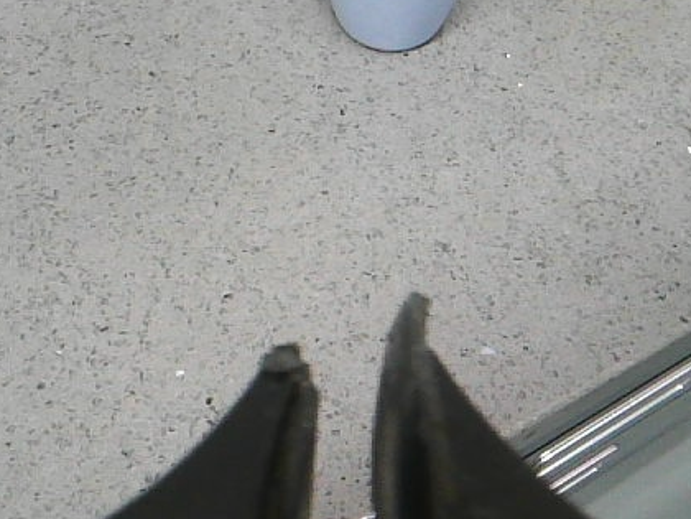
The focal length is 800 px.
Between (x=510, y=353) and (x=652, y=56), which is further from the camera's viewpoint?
(x=652, y=56)

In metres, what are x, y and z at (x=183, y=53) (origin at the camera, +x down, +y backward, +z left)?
(-0.098, -0.381, 0.077)

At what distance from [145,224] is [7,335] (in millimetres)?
66

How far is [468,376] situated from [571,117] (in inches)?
5.41

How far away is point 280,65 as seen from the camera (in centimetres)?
37.8

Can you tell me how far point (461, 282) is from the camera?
323 mm

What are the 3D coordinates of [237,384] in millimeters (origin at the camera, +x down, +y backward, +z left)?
(46, -301, 40)

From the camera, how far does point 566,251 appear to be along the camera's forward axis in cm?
33.1

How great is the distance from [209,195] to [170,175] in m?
0.020

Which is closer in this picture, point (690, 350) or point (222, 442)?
point (222, 442)

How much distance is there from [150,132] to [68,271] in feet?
0.241

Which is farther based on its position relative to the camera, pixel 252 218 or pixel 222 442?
pixel 252 218

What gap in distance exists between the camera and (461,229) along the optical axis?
0.335 metres

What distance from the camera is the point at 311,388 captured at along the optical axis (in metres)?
0.108

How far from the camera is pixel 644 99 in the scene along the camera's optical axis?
372mm

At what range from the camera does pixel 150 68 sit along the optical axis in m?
0.375

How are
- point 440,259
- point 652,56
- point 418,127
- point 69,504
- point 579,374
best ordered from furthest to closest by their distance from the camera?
point 652,56, point 418,127, point 440,259, point 579,374, point 69,504

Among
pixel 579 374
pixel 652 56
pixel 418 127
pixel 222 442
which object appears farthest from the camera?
pixel 652 56

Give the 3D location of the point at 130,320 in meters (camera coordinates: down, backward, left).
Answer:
(0.023, -0.312, 0.082)

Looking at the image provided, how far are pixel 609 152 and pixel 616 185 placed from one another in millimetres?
18

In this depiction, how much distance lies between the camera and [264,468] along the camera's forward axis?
0.270 ft

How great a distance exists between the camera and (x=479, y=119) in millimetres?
364

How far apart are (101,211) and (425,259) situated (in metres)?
0.135
